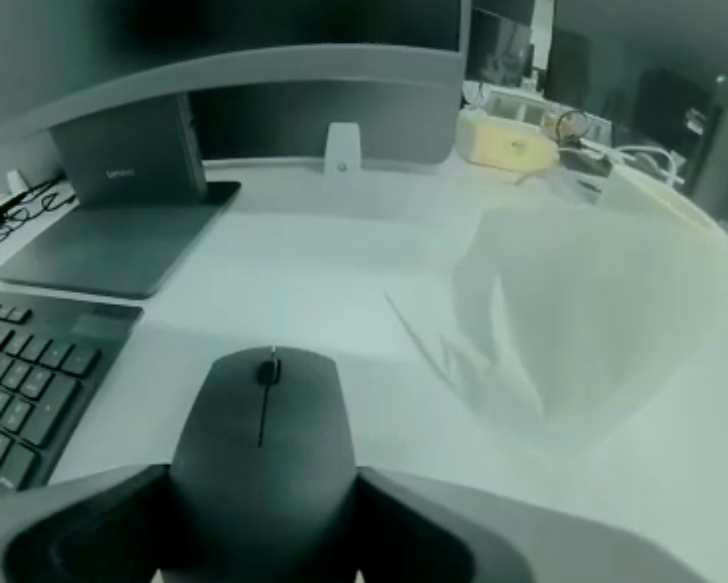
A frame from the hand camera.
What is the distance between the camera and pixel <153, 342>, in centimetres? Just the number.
12.8

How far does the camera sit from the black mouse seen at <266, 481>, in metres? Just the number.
0.071

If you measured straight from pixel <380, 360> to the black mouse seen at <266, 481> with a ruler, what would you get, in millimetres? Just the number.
87

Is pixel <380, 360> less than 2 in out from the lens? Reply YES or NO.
NO.

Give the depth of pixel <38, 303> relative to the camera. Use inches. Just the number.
4.5

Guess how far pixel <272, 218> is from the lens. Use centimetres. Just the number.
24.2

